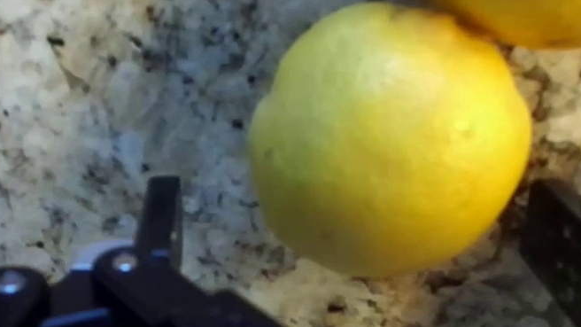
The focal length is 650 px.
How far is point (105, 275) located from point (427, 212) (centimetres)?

6.5 cm.

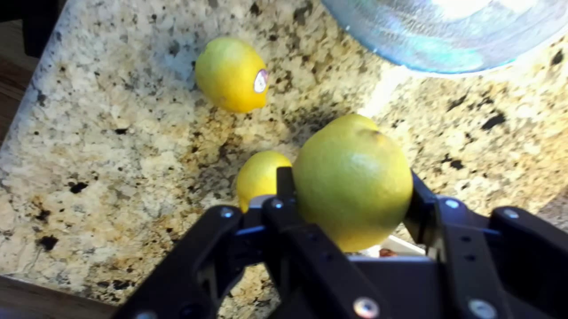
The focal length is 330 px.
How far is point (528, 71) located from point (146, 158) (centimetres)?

43.7 cm.

